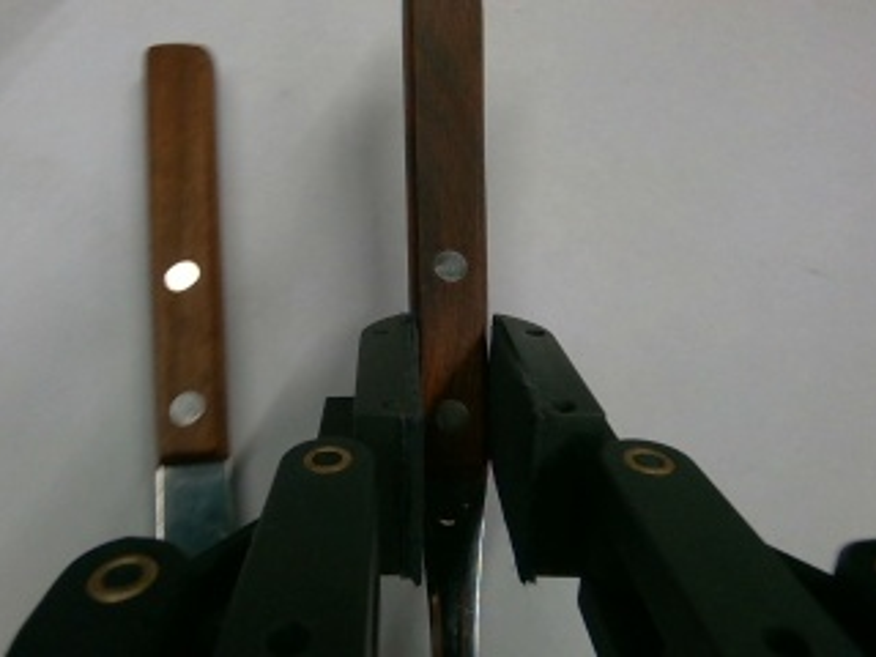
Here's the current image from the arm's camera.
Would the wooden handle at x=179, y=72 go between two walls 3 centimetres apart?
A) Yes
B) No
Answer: A
